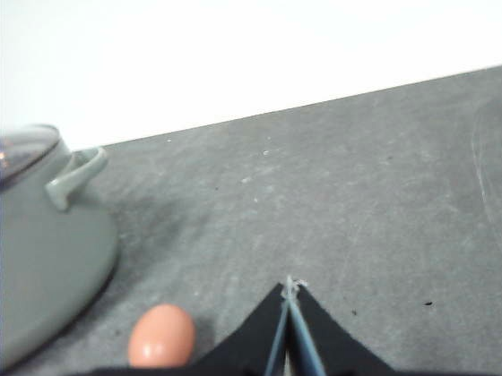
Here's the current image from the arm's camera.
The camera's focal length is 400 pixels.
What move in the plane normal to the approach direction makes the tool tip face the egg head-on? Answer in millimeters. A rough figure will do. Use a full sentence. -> Along its own axes, the gripper should go toward the egg by 86 mm left and 104 mm down.
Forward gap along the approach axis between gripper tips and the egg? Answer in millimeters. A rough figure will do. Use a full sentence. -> Along the gripper's pointing direction, the egg lies ahead of the fingertips by 104 mm.
